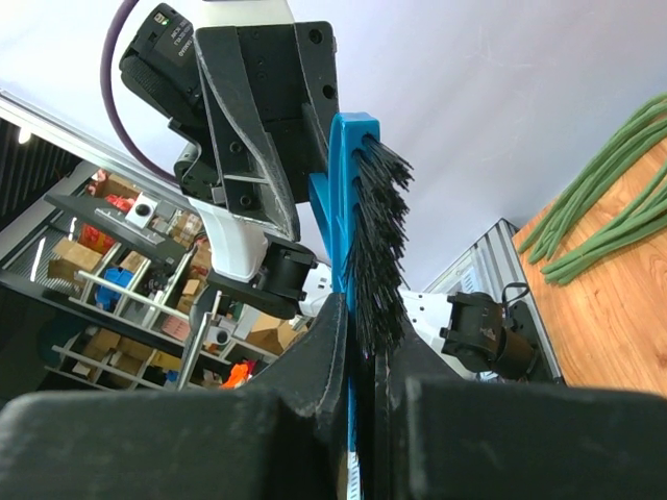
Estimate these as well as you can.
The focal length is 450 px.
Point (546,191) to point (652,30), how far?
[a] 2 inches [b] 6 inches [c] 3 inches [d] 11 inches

d

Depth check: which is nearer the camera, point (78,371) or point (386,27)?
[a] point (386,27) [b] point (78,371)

a

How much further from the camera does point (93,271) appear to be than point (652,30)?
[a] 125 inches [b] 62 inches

a

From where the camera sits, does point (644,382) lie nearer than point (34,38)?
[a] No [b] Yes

b

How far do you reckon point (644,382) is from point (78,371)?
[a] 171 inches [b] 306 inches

a

